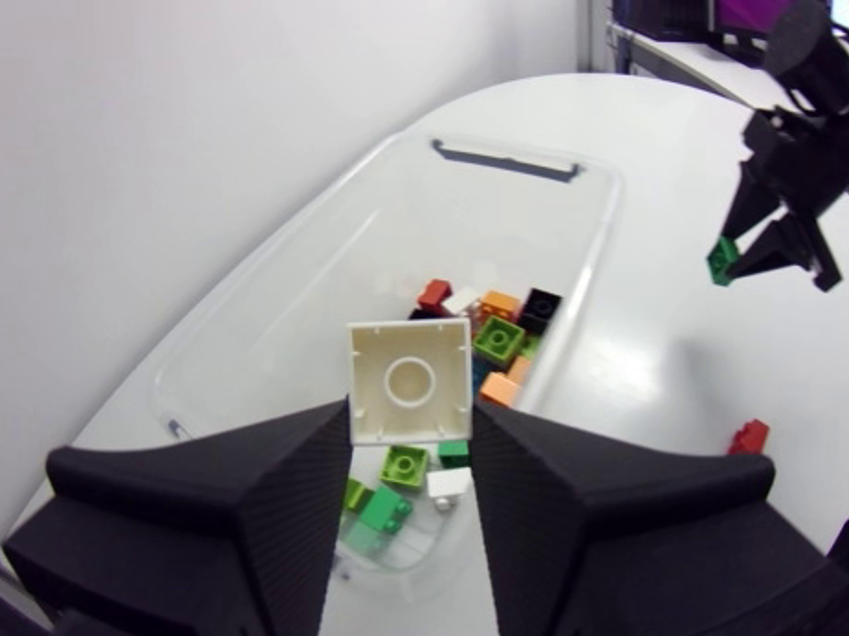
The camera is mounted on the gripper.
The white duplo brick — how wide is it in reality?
About 1.2 inches, judging by the image.
